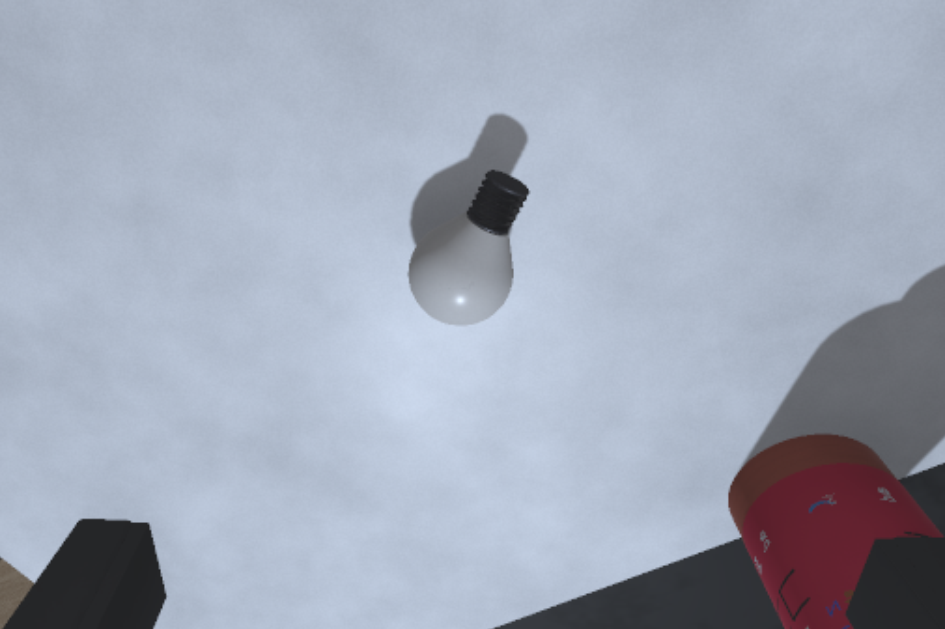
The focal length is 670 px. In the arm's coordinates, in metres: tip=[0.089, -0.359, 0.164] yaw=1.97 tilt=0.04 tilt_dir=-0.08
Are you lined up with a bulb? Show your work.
Bulb: at (469, 256)
Going straight down, the gripper lands at: (475, 249)
Gap right in the image ≈ -0.002 m
Gap up in the image ≈ -0.001 m
Image right, in the arm's axes = (cos(yaw), sin(yaw)) = (cos(1.97), sin(1.97)) = (-0.389, 0.921)
Image up, in the arm's axes = (-sin(yaw), cos(yaw)) = (-0.921, -0.389)
Move = gap right * image right + gap up * image up = -0.002 * (-0.389, 0.921) + (-0.001) * (-0.921, -0.389) = (0.002, -0.001) m
New position = tip + move = (0.089, -0.359) + (0.002, -0.001) = (0.091, -0.360) m
Length of the move = sqrt(0.002^2 + (-0.001)^2) = 0.002 m
Lined up (within 0.02 m)? 0.002 < 0.02, so yes
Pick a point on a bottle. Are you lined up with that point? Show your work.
Bottle: at (820, 555)
Going straight down, the gripper lands at: (475, 249)
Gap right in the image ≈ 0.110 m
Gap up in the image ≈ -0.095 m
Image right, in the arm's axes = (cos(yaw), sin(yaw)) = (cos(1.97), sin(1.97)) = (-0.389, 0.921)
Image up, in the arm's axes = (-sin(yaw), cos(yaw)) = (-0.921, -0.389)
Move = gap right * image right + gap up * image up = 0.110 * (-0.389, 0.921) + (-0.095) * (-0.921, -0.389) = (0.045, 0.138) m
New position = tip + move = (0.089, -0.359) + (0.045, 0.138) = (0.134, -0.221) m
Length of the move = sqrt(0.045^2 + 0.138^2) = 0.145 m
Lined up (within 0.02 m)? 0.145 >= 0.02, so no
